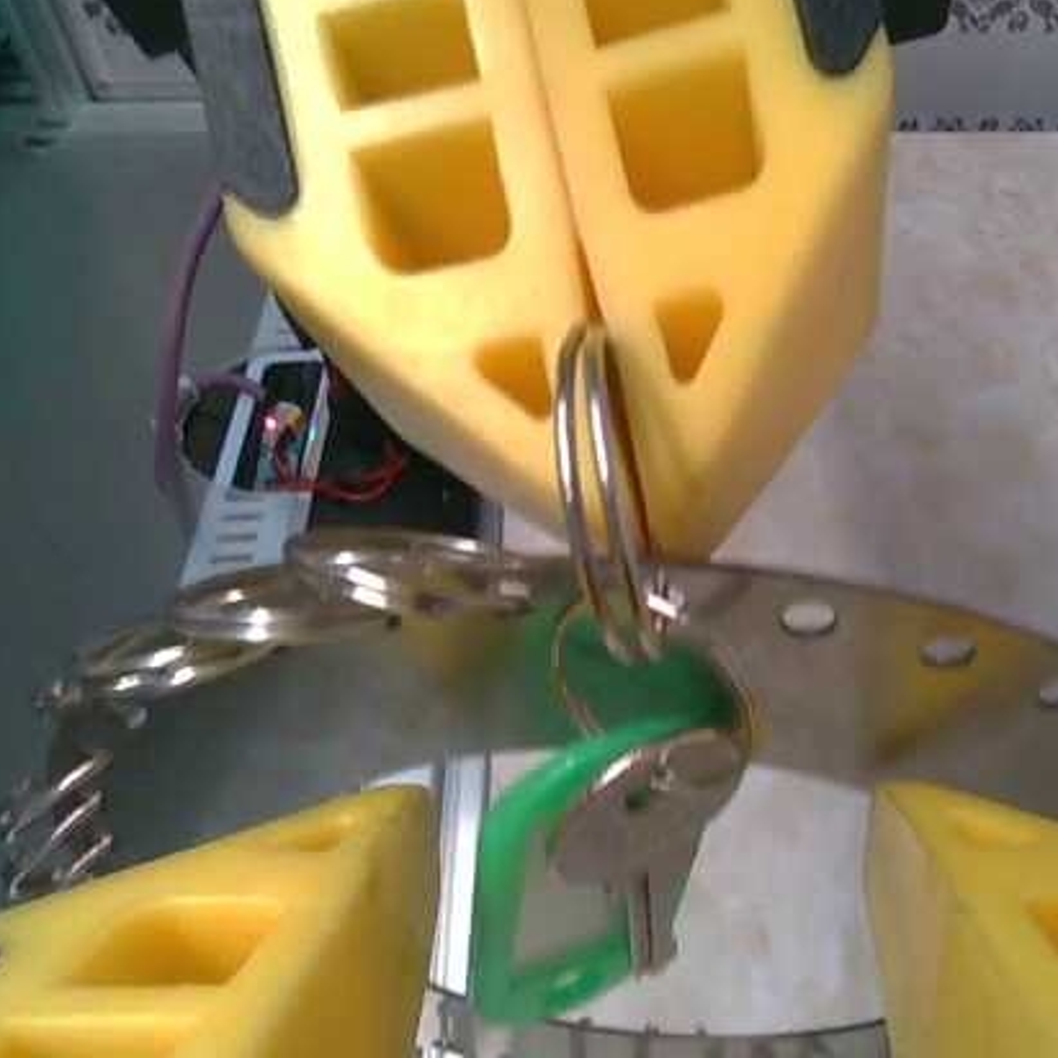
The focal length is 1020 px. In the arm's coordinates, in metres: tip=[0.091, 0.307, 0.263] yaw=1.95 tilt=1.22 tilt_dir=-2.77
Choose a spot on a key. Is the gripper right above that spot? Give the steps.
Key: at (629, 837)
Spot straight below the gripper: (656, 833)
Gap right in the picture ≈ -0.003 m
Gap up in the picture ≈ -0.001 m
Picture right, in the arm's axes = (cos(yaw), sin(yaw)) = (cos(1.95), sin(1.95)) = (-0.370, 0.929)
Picture up, in the arm's axes = (-sin(yaw), cos(yaw)) = (-0.929, -0.370)
Move = gap right · picture right + gap up · picture up = -0.003 · (-0.370, 0.929) + (-0.001) · (-0.929, -0.370) = (0.002, -0.002) m
Goal = tip + move = (0.091, 0.307) + (0.002, -0.002) = (0.093, 0.305) m
Distance to move = √(0.002² + (-0.002)²) = 0.003 m
Lined up (within 0.02 m)? 0.003 < 0.02, so yes
